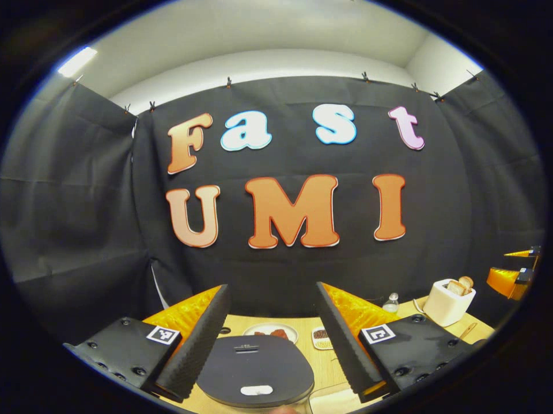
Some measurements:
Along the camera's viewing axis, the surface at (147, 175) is 84.9 cm out.
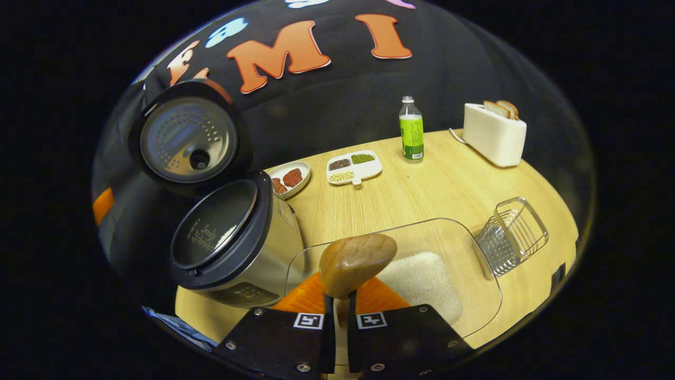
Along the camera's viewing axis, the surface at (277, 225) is 21.6 cm out.
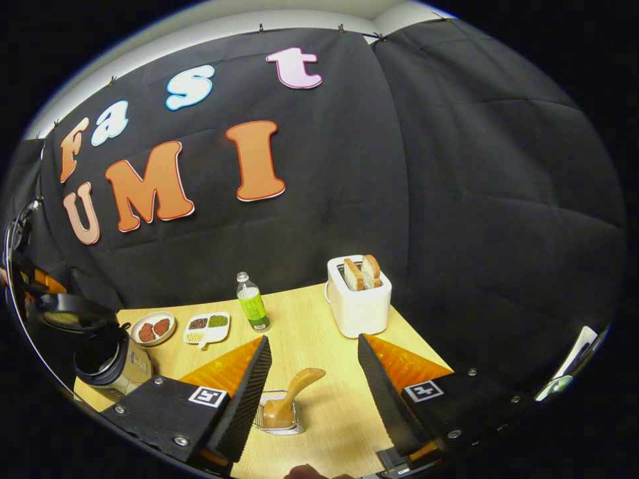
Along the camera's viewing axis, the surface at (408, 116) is 69.8 cm out.
